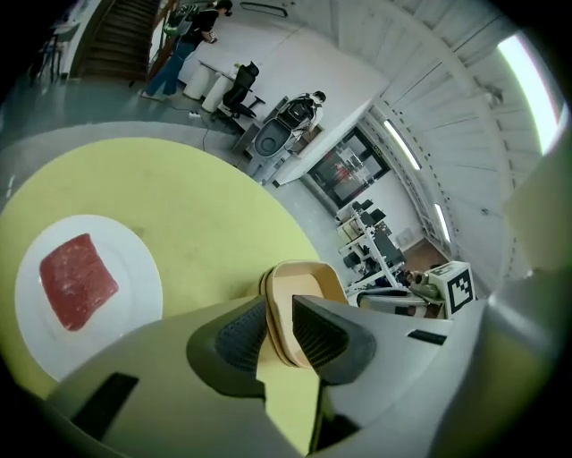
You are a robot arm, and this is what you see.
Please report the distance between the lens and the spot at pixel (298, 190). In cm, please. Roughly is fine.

Maybe 342 centimetres.

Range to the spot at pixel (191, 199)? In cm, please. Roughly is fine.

The depth is 20 centimetres.

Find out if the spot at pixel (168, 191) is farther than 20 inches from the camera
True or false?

false

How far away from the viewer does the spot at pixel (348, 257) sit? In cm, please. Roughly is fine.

265 centimetres, roughly.

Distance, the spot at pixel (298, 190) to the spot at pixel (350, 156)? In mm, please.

2322 millimetres

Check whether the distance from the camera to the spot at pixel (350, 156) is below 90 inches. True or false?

false

